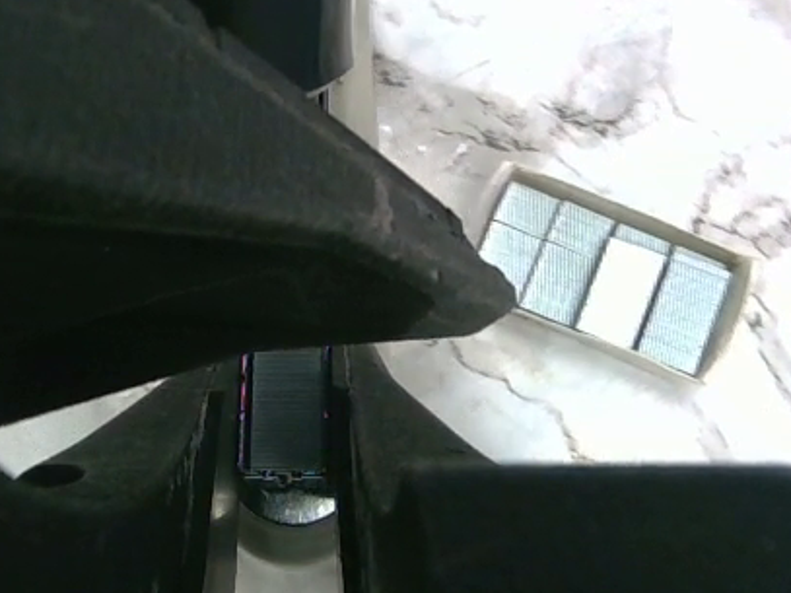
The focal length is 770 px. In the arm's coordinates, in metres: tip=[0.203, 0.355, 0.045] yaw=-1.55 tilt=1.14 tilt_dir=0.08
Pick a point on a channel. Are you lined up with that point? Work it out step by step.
Channel: at (286, 417)
Spot straight below the gripper: (288, 336)
Offset right in the image ≈ 0.004 m
Offset up in the image ≈ -0.016 m
Image right, in the arm's axes = (cos(yaw), sin(yaw)) = (cos(-1.55), sin(-1.55)) = (0.021, -1.000)
Image up, in the arm's axes = (-sin(yaw), cos(yaw)) = (1.000, 0.021)
Move = offset right * image right + offset up * image up = 0.004 * (0.021, -1.000) + (-0.016) * (1.000, 0.021) = (-0.016, -0.004) m
Target = tip + move = (0.203, 0.355) + (-0.016, -0.004) = (0.187, 0.351) m
Length of the move = sqrt((-0.016)^2 + (-0.004)^2) = 0.016 m
Lined up (within 0.02 m)? 0.016 < 0.02, so yes
